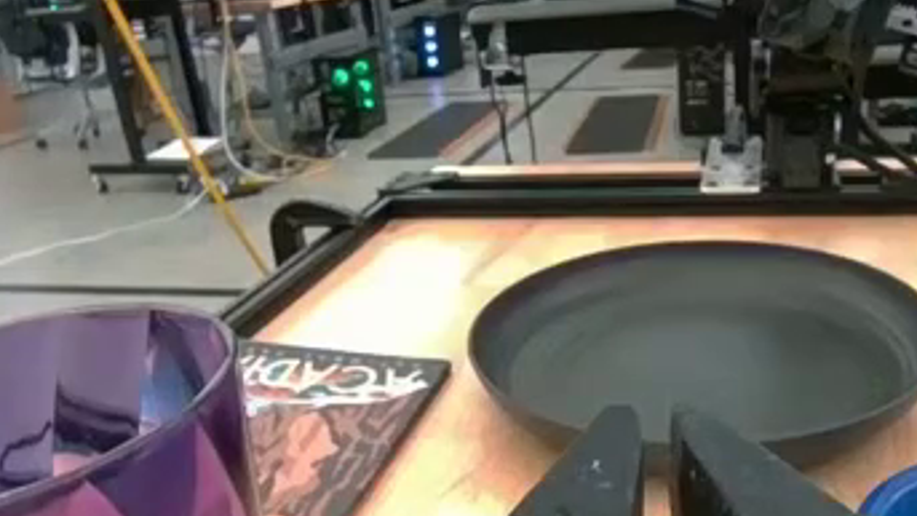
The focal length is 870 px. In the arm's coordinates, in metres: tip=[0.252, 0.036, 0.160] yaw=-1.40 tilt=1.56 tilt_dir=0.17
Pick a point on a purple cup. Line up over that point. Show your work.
Purple cup: pixel (94, 490)
Going straight down, the gripper lands: below the image
Offset right in the image ≈ -0.101 m
Offset up in the image ≈ 0.041 m
Image right, in the arm's axes = (cos(yaw), sin(yaw)) = (cos(-1.40), sin(-1.40)) = (0.170, -0.985)
Image up, in the arm's axes = (-sin(yaw), cos(yaw)) = (0.985, 0.170)
Move = offset right × image right + offset up × image up = -0.101 × (0.170, -0.985) + 0.041 × (0.985, 0.170) = (0.023, 0.106) m
New position = tip + move = (0.252, 0.036) + (0.023, 0.106) = (0.275, 0.142) m
Distance to move = √(0.023² + 0.106²) = 0.108 m
Already lined up (within 0.02 m)? 0.108 ≥ 0.02, so no
